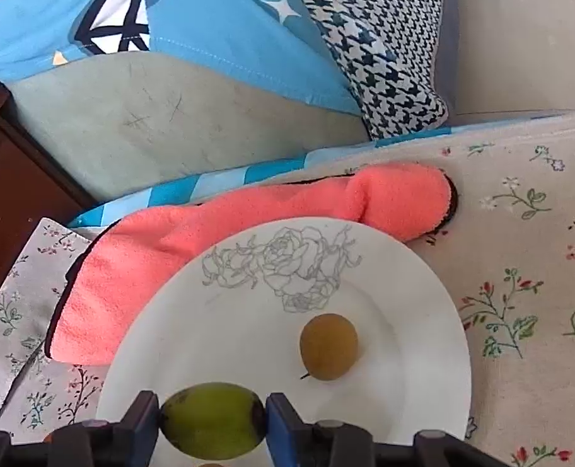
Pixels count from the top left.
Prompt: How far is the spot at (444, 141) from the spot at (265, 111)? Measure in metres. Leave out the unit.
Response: 0.133

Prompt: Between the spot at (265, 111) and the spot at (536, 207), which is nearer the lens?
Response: spot at (536, 207)

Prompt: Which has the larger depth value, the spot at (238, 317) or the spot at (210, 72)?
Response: spot at (210, 72)

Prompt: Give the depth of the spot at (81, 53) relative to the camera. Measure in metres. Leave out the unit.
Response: 0.334

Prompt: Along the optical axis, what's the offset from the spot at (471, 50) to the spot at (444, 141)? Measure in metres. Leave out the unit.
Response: -0.642

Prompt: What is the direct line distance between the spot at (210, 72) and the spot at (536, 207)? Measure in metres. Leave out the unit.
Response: 0.235

